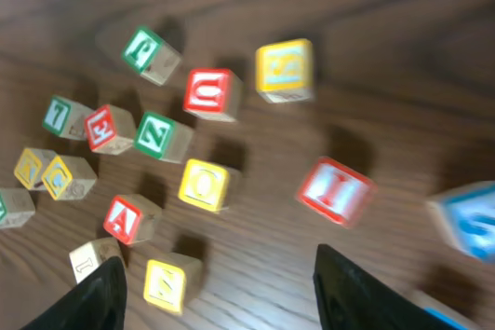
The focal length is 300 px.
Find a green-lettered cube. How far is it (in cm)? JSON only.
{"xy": [10, 210], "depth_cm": 29.2}
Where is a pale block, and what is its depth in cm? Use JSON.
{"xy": [70, 177], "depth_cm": 25.6}
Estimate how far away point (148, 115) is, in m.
0.227
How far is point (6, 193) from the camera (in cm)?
30.0
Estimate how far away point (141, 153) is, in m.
0.264
